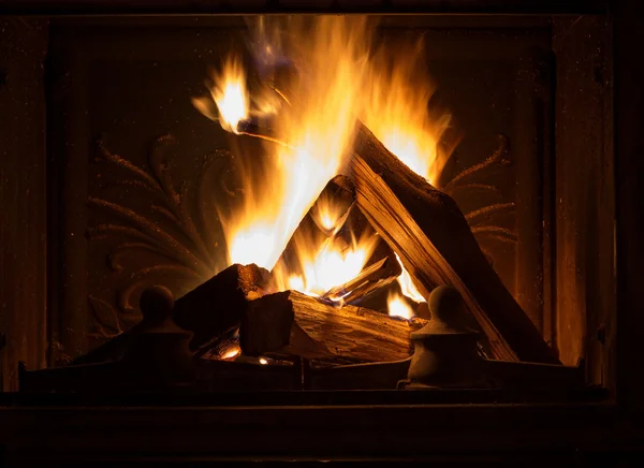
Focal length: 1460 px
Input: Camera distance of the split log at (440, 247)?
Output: Somewhere near 1.58m.
